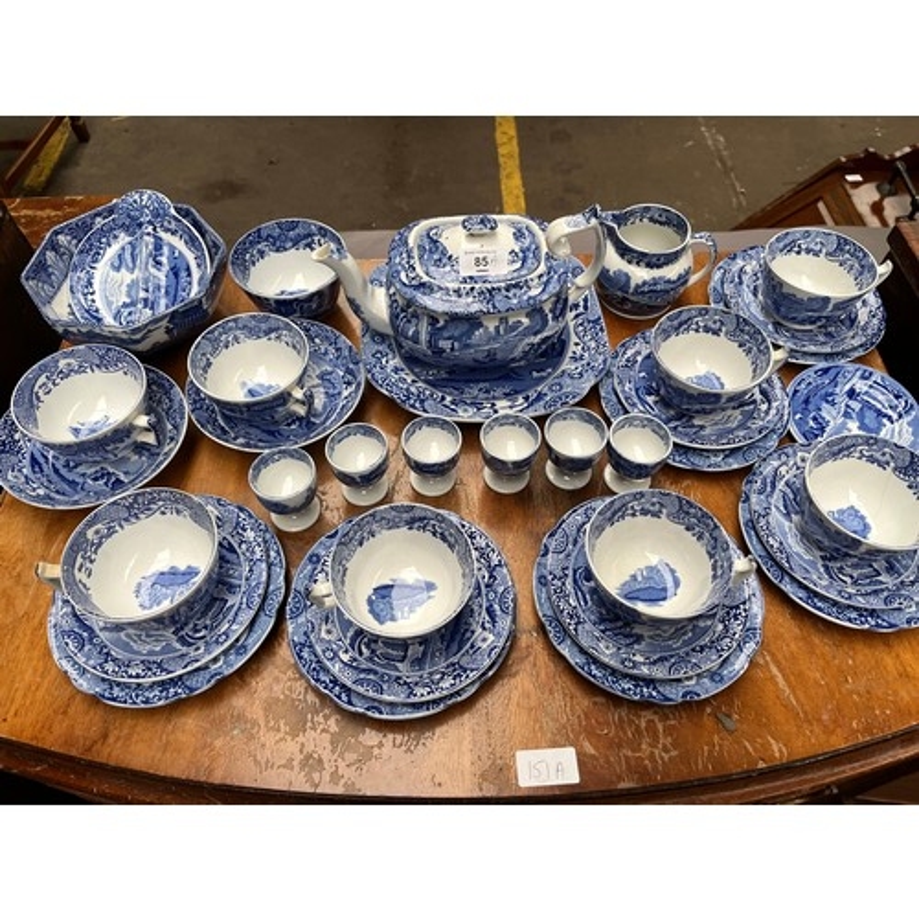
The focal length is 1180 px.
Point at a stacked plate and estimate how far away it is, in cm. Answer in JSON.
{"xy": [190, 642], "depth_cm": 79.5}
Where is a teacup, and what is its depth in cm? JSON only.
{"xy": [140, 559], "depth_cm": 84.5}
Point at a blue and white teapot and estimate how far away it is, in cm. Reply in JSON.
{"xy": [475, 287], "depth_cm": 87.1}
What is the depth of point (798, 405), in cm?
93.0
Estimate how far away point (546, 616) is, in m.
0.81
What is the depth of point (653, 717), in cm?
78.3
